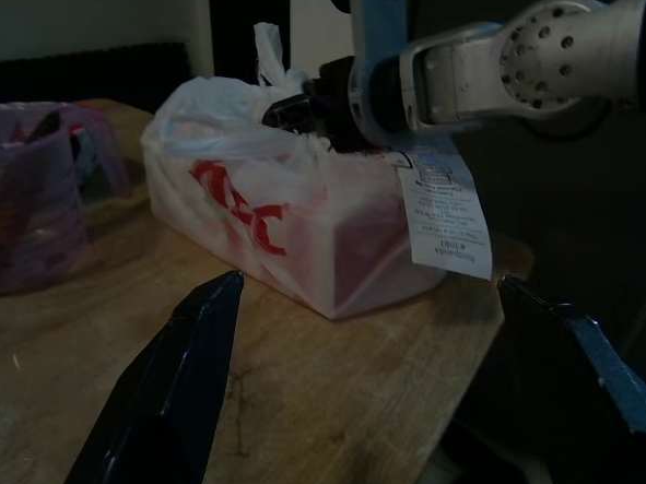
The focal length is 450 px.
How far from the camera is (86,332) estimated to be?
0.937ft

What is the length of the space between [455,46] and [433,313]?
6.74 inches

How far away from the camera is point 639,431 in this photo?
2.41 inches

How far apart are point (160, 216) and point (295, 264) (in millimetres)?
171

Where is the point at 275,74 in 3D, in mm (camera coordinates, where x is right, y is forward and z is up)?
(-39, 367, 139)

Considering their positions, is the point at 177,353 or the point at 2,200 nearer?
the point at 177,353

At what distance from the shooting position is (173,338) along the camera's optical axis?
0.257ft

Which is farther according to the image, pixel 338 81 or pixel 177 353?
pixel 338 81

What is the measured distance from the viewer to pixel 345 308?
295 millimetres

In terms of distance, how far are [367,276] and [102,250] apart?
0.727ft

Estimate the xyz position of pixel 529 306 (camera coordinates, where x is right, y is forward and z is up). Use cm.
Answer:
(4.3, 9.1, -1.3)

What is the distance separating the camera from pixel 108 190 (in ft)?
1.49

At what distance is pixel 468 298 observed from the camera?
320mm

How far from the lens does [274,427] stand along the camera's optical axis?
23.1cm

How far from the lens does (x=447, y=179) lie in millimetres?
261

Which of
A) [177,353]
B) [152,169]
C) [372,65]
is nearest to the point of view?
[177,353]

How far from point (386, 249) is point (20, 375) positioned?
8.89 inches

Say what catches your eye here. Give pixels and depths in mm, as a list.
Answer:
- bag [286, 223]: 280 mm
